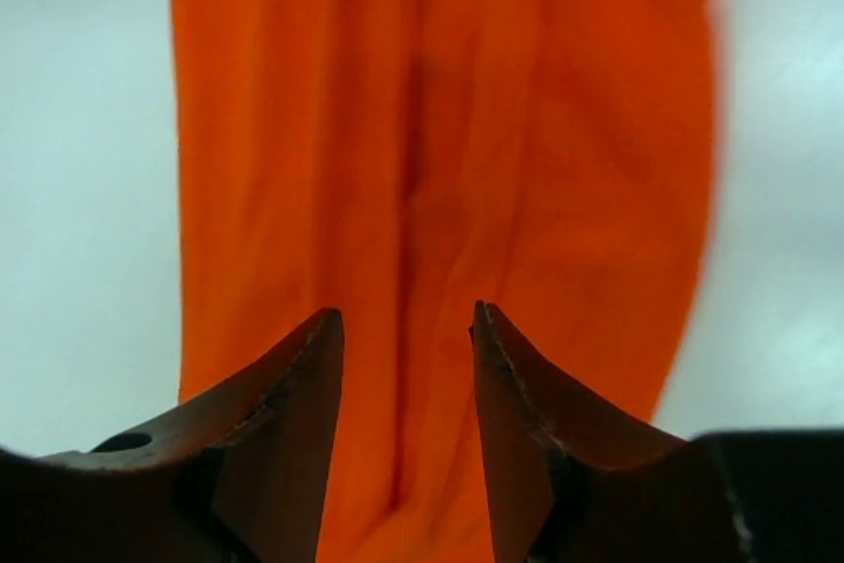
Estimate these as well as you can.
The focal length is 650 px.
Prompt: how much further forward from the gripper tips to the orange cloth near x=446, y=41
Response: 11.9 cm

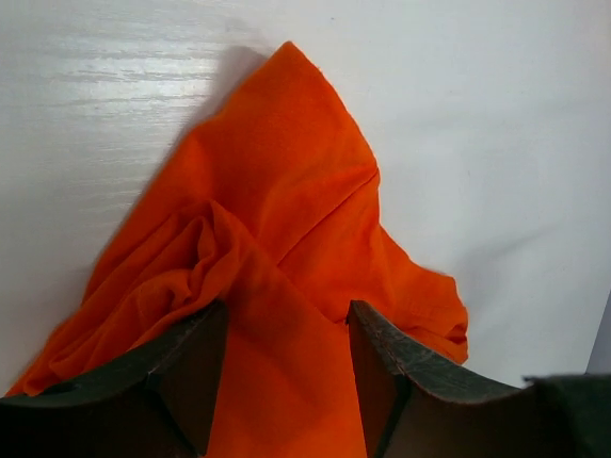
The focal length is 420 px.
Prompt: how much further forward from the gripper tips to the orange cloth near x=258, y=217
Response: 2.3 cm

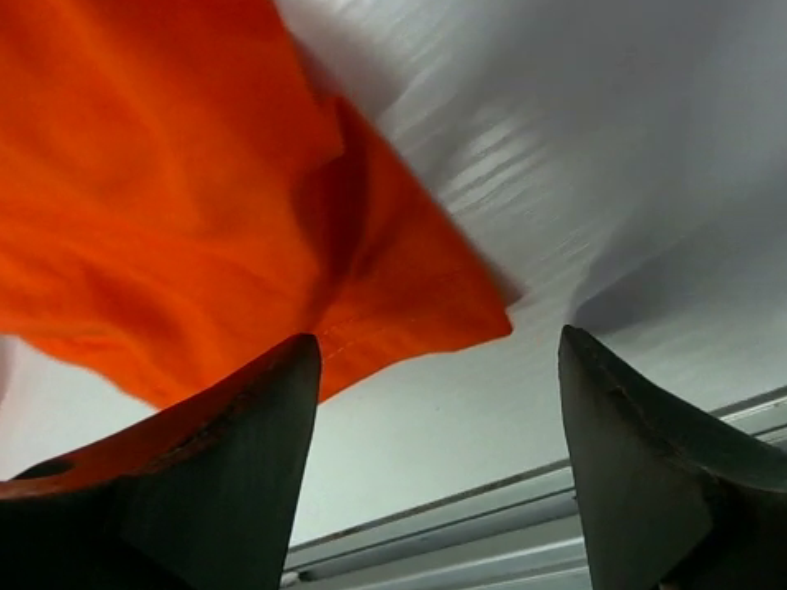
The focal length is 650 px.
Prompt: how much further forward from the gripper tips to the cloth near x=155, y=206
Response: 1.9 cm

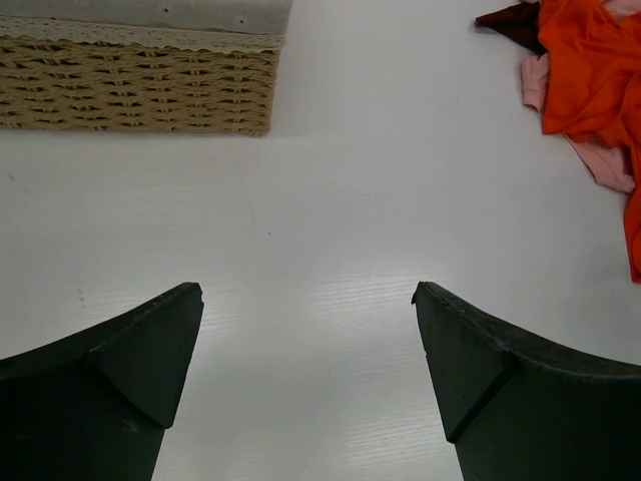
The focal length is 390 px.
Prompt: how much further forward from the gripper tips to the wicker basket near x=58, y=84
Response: 22.5 cm

